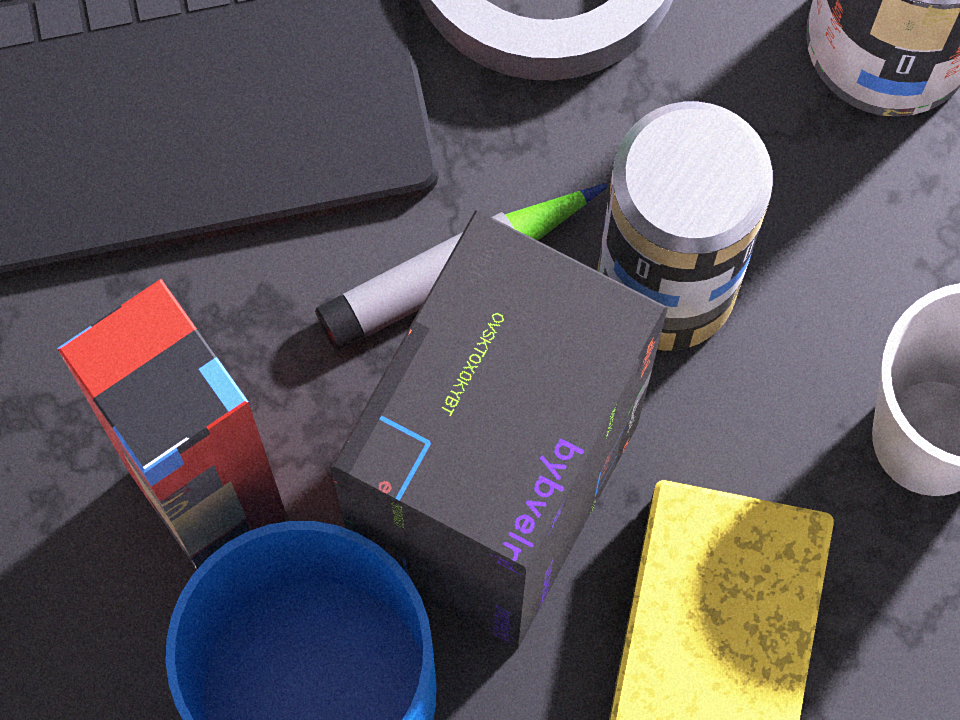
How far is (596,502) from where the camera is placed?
1010 millimetres

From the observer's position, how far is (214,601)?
94.3cm

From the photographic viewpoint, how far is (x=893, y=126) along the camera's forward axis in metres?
1.047

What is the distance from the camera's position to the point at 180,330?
838 millimetres

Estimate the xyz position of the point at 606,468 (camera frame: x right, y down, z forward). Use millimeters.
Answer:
(45, 38, 966)

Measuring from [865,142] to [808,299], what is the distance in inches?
2.63

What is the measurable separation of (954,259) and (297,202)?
24.9 centimetres

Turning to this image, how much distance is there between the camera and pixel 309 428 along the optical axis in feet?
3.336

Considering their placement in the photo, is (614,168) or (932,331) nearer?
(614,168)

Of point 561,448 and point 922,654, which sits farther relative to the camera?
point 922,654

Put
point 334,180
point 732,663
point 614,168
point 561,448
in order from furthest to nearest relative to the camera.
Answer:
point 334,180 > point 732,663 > point 614,168 > point 561,448

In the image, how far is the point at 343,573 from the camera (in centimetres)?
97.4

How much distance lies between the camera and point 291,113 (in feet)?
3.396

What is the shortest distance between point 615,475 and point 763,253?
0.103 m

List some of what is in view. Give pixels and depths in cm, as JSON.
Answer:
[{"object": "can", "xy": [686, 214], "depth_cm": 89.7}]

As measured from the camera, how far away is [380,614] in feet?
3.265

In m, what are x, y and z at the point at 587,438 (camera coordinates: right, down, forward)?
(0.033, 0.024, 0.848)

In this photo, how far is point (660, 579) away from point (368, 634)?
0.358 feet
